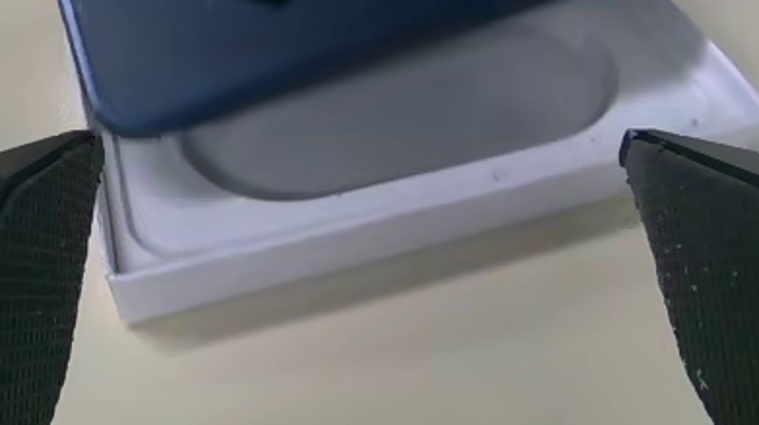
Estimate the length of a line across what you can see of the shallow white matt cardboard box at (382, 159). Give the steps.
Real size ≈ 18.5 cm
Endpoints: (105, 243), (724, 57)
Apparent size = √((724 - 105)² + (243 - 57)²) = 646 px
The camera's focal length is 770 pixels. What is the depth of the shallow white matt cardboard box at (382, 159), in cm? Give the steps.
Depth = focal length · real size / apparent size = 770 · 18.5 / 646 = 22.1 cm
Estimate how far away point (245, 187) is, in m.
0.20
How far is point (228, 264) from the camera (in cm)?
18.6
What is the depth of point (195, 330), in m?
0.18
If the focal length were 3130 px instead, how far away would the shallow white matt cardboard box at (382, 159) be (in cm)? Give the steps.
Depth = focal length · real size / apparent size = 3130 · 18.5 / 646 = 89.6 cm
